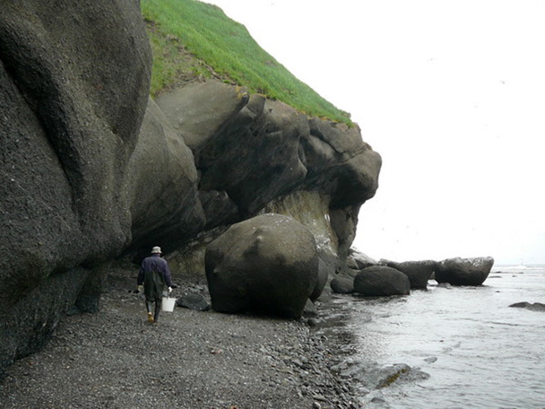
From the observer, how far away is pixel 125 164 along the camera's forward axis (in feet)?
34.1

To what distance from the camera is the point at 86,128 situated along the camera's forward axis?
331 inches

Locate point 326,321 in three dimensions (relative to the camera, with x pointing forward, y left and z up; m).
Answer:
(19.33, -2.14, -4.61)

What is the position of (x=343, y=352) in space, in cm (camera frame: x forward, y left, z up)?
(1412, -205, -427)

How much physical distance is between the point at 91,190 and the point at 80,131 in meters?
1.05

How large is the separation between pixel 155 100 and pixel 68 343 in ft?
57.9

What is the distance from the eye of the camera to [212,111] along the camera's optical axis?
24.0 metres

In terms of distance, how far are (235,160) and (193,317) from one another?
1341 cm

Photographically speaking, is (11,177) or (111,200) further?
(111,200)

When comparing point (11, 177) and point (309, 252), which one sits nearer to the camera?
point (11, 177)

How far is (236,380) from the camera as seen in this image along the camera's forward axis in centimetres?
914

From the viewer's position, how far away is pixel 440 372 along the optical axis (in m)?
12.4

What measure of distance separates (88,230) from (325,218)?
113 feet

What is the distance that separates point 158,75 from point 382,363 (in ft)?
65.0

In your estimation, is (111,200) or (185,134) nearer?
(111,200)

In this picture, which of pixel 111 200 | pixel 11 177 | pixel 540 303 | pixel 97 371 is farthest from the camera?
pixel 540 303

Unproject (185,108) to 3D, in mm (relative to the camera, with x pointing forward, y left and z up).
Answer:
(23984, 4272, 4711)

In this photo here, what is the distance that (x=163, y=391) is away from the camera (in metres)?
7.86

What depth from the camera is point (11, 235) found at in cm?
645

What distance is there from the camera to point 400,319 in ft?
68.6

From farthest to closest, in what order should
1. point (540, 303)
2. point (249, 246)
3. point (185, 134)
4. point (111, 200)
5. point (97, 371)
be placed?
1. point (540, 303)
2. point (185, 134)
3. point (249, 246)
4. point (111, 200)
5. point (97, 371)

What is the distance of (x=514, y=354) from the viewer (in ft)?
48.1

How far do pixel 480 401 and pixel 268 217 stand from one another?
10114 millimetres
